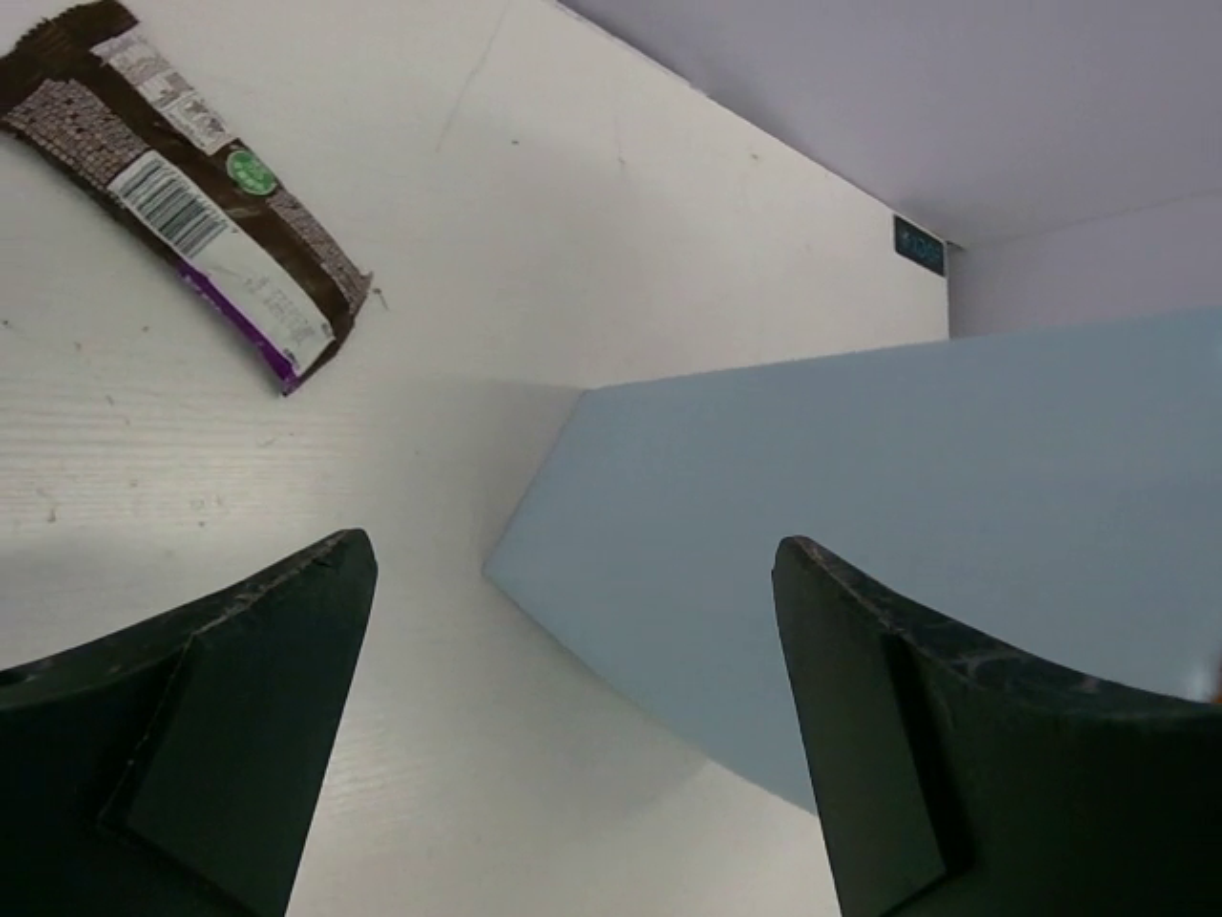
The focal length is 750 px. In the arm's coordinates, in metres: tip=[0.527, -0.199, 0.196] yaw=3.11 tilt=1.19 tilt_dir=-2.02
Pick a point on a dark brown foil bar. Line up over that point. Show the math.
Dark brown foil bar: at (90, 94)
Going straight down, the gripper lands at: (245, 554)
Error right in the picture ≈ -0.063 m
Error up in the picture ≈ 0.142 m
Picture right, in the arm's axes = (cos(yaw), sin(yaw)) = (cos(3.11), sin(3.11)) = (-1.000, 0.032)
Picture up, in the arm's axes = (-sin(yaw), cos(yaw)) = (-0.032, -1.000)
Move = error right · picture right + error up · picture up = -0.063 · (-1.000, 0.032) + 0.142 · (-0.032, -1.000) = (0.058, -0.144) m
Target = tip + move = (0.527, -0.199) + (0.058, -0.144) = (0.585, -0.343) m
Distance to move = √(0.058² + (-0.144)²) = 0.155 m
Lined up before the move (within 0.02 m)? 0.155 ≥ 0.02, so no
